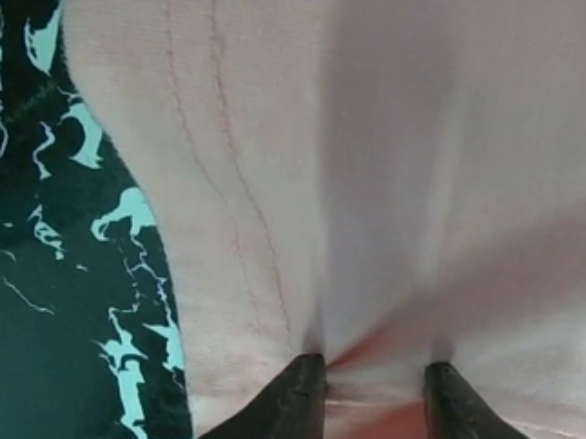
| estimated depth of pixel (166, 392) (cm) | 18.0 |
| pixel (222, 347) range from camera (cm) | 16.1 |
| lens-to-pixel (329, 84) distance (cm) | 11.6 |
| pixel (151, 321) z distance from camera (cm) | 16.7 |
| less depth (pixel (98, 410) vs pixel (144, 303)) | pixel (144, 303) |
